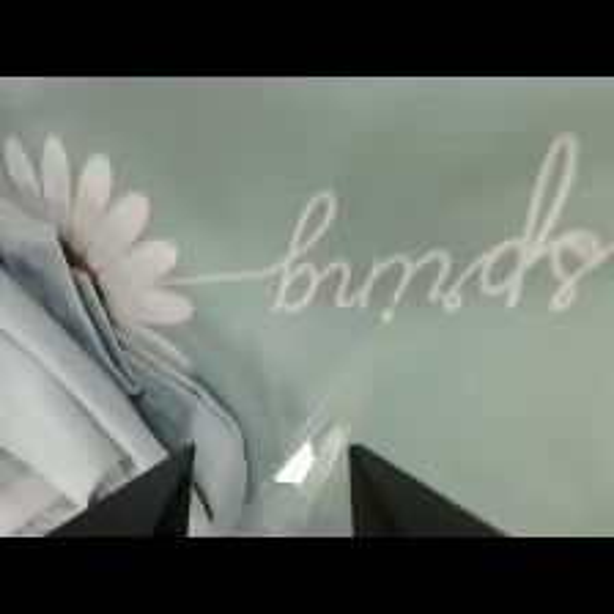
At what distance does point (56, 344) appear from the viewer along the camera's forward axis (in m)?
0.251

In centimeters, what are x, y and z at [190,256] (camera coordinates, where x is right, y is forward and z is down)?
(-2.7, 22.4, -3.0)

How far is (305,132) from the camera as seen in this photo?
18.4 centimetres

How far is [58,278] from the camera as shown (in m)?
0.250

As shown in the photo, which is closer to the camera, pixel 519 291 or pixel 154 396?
pixel 519 291

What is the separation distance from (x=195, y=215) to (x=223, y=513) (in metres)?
0.126

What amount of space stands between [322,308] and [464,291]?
4.7cm

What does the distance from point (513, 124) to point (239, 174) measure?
82mm

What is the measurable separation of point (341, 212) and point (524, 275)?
0.055 m

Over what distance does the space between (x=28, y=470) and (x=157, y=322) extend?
94mm

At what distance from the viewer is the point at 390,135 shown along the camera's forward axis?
6.80 inches

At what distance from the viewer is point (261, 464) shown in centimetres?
25.1

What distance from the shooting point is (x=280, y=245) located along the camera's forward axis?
0.673 feet

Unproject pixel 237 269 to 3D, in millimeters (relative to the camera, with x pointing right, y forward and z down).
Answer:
(-10, 218, -25)

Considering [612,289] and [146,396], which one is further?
[146,396]

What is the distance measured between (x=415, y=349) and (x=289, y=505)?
9.2 centimetres

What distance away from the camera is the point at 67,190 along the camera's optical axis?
0.785ft

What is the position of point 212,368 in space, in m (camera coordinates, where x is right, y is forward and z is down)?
(-0.021, 0.242, 0.011)

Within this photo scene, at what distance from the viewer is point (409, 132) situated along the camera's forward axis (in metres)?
0.170

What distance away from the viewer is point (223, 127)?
0.646ft

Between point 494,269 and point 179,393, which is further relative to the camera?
point 179,393
